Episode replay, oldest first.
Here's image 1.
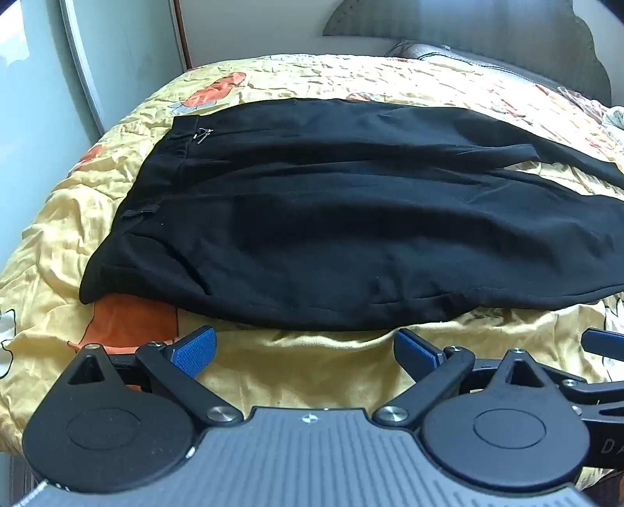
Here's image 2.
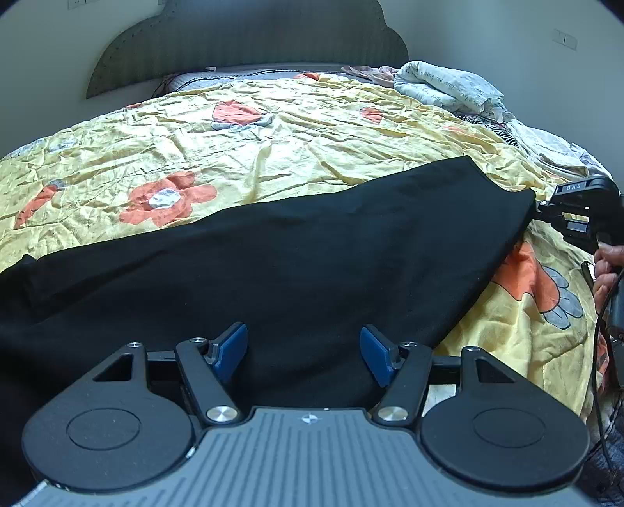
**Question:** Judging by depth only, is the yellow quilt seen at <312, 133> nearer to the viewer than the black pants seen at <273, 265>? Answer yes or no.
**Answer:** No

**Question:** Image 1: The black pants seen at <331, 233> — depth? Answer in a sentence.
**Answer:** The black pants seen at <331, 233> sit about 0.213 m away.

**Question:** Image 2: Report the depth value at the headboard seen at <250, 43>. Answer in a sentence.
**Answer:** The headboard seen at <250, 43> sits about 1.170 m away.

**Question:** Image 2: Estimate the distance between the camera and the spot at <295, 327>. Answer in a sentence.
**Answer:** The spot at <295, 327> sits about 0.164 m away.

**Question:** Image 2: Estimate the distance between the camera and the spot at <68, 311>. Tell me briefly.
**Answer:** 0.149 m or so.

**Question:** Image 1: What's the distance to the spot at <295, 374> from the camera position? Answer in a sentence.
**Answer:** The depth is 0.154 m.

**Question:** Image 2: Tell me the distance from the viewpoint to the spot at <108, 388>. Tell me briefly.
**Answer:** Close to 0.060 m.

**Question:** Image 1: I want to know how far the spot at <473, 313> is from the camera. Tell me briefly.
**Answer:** Somewhere near 0.166 m.

